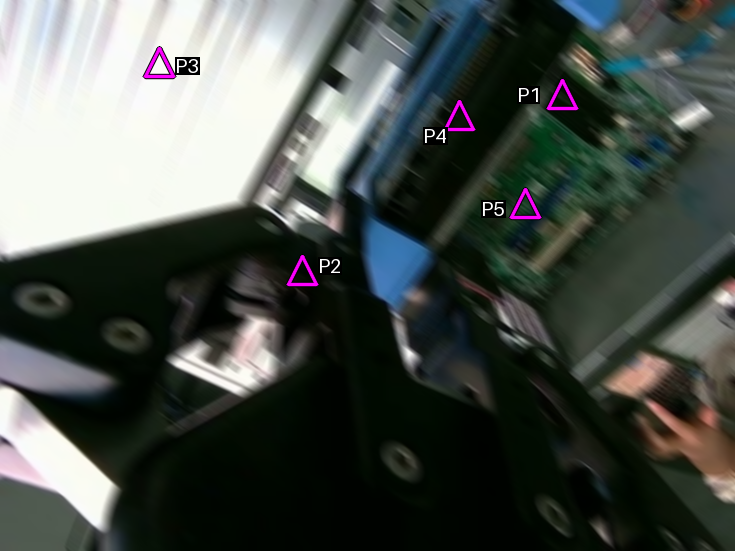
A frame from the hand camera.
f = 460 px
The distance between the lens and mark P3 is 0.444 m.
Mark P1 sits 0.436 m from the camera.
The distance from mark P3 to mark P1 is 0.395 m.
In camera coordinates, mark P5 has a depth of 0.493 m.
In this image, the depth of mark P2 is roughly 0.107 m.
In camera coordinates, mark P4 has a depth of 0.130 m.
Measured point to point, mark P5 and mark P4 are 0.393 m apart.
